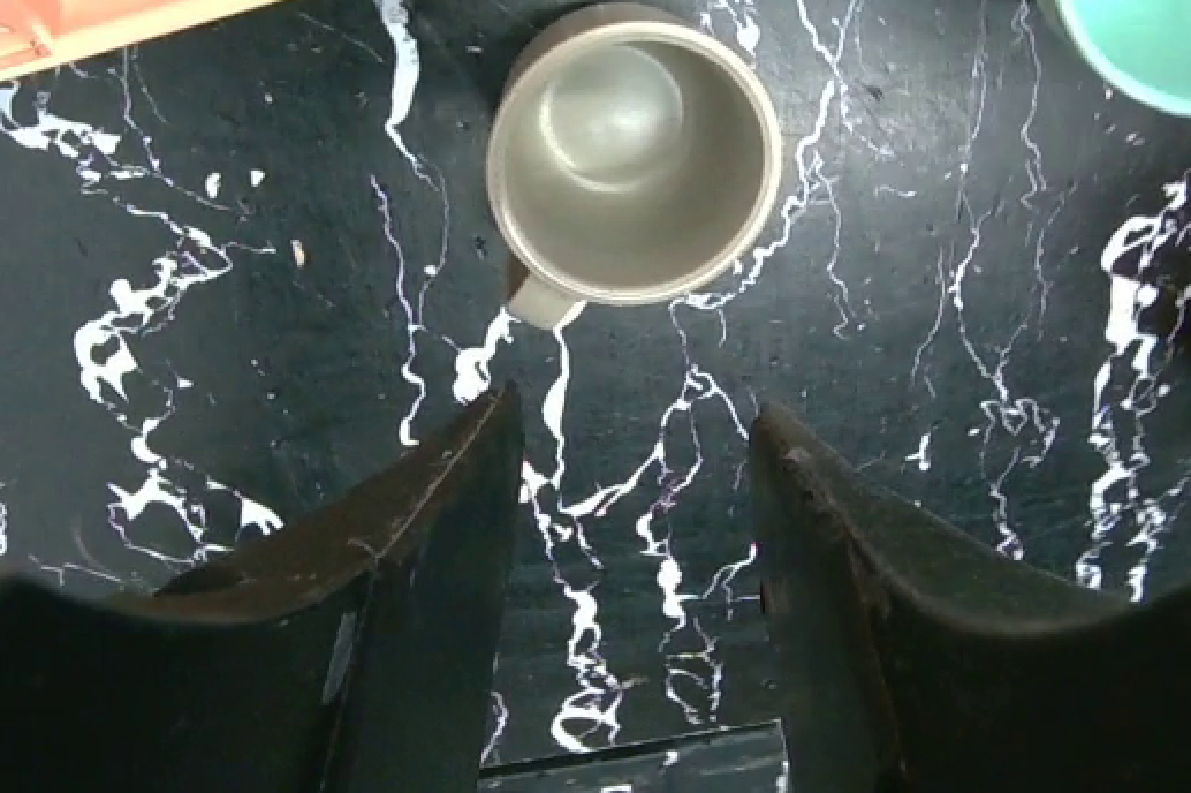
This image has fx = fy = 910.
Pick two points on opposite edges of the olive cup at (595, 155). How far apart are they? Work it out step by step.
Actual span ≈ 6.7 cm
Endpoints: (484, 164), (782, 142)
Span in pixels = √((782 - 484)² + (164 - 142)²) = 299 px
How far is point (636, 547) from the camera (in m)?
0.322
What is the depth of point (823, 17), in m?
0.246
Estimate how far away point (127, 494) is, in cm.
28.3
